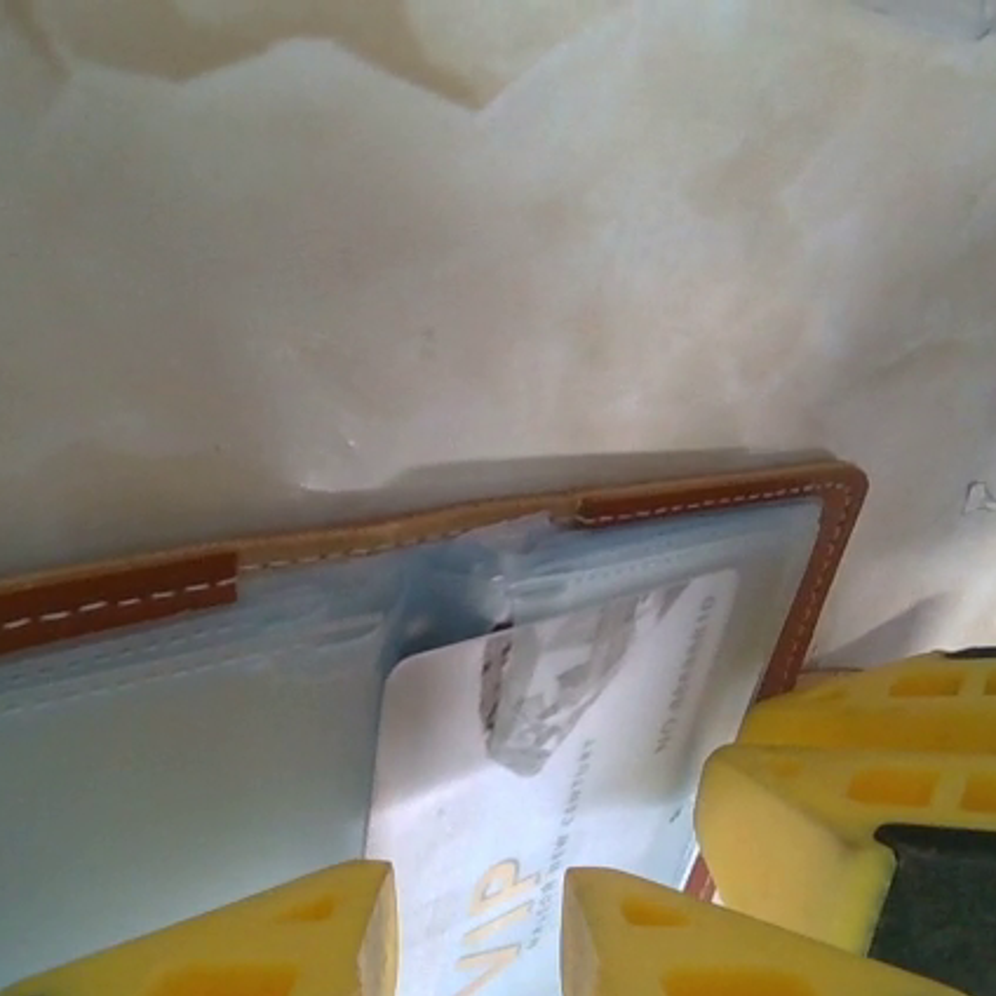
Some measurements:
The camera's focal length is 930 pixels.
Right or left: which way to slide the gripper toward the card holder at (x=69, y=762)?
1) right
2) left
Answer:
2
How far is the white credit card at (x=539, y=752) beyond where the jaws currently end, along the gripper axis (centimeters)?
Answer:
2.8cm.
